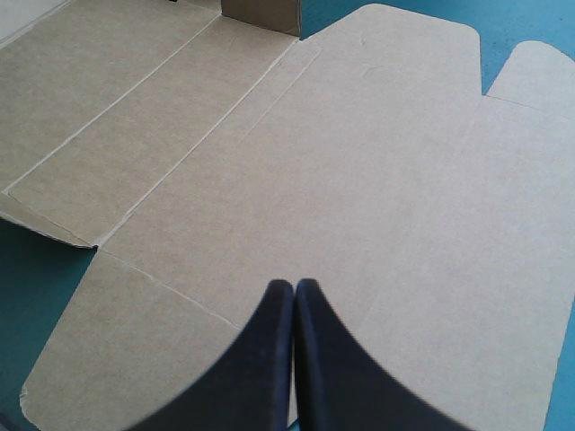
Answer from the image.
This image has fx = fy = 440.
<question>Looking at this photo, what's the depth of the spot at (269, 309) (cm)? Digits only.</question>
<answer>9.9</answer>
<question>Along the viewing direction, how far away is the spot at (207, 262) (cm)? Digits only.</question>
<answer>30.0</answer>
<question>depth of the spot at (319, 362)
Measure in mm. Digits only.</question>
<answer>79</answer>
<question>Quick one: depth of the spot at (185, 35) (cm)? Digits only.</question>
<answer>46.8</answer>
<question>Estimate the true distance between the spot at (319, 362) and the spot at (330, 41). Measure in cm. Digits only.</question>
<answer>41.4</answer>
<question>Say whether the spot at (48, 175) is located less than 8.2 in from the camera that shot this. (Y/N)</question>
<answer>N.</answer>
